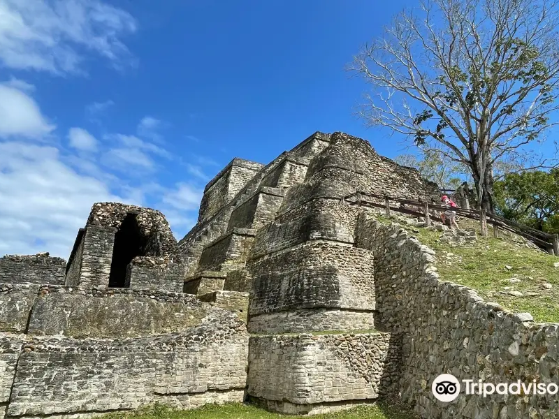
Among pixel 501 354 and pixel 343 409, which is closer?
pixel 501 354

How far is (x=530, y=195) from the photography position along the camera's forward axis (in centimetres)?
2417

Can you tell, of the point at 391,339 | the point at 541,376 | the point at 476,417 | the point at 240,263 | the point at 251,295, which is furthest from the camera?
the point at 240,263

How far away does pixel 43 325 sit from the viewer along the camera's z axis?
841 cm

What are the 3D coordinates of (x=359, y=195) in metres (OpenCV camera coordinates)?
(2.45, -0.44, 12.75)

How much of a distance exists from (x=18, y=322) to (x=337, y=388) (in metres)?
6.64

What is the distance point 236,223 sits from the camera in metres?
16.6

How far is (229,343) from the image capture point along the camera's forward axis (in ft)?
32.1

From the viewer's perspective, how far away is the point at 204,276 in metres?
12.8

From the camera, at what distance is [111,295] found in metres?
9.26

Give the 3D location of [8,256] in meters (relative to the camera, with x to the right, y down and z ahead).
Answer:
(-6.41, 1.12, 9.77)

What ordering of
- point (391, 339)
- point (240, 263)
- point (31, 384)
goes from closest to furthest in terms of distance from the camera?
point (31, 384)
point (391, 339)
point (240, 263)

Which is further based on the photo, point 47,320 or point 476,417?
point 47,320

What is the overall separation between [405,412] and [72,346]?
672cm

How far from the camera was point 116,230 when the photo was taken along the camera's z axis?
1159 centimetres

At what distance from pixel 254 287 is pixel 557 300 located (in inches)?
268

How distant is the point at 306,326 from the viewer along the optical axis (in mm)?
9555

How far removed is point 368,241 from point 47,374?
7.93 meters

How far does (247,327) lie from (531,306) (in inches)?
263

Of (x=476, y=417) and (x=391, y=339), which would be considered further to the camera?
(x=391, y=339)

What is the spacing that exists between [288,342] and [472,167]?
1385 cm

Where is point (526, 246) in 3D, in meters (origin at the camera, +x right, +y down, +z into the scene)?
(7.51, 1.14, 12.74)

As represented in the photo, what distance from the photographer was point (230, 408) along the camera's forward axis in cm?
921
